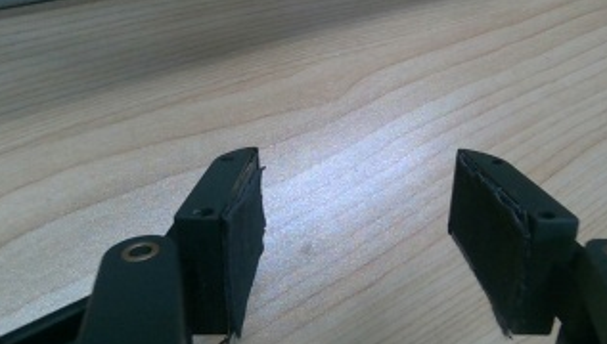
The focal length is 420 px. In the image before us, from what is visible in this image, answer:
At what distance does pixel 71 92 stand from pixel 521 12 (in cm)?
21.5

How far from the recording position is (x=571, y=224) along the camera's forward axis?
71 mm

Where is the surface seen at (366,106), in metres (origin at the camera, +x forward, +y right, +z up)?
(0.166, 0.025, 0.026)

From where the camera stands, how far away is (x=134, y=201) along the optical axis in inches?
5.11

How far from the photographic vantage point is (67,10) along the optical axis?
156mm

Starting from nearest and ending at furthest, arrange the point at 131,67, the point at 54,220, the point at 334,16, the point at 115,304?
1. the point at 115,304
2. the point at 54,220
3. the point at 131,67
4. the point at 334,16

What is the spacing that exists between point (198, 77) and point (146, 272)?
10.0 centimetres

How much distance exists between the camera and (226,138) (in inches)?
5.75

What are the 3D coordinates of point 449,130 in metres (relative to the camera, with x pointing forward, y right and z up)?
(0.169, 0.060, 0.017)

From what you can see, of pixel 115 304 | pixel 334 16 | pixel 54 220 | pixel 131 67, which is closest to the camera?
pixel 115 304

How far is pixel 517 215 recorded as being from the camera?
0.076m

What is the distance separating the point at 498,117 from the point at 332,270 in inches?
4.15

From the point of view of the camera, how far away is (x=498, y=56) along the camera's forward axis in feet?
0.644

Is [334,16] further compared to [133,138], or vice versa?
[334,16]

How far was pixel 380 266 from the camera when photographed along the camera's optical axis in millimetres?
136

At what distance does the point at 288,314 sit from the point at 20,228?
0.259 feet

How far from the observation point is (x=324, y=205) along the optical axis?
0.142m

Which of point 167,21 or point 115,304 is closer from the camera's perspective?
point 115,304

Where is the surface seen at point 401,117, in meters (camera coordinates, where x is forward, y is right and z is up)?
(0.166, 0.040, 0.022)

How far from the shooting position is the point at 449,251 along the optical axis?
0.470 feet

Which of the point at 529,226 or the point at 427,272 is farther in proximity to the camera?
the point at 427,272

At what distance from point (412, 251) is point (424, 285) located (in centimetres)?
1.2
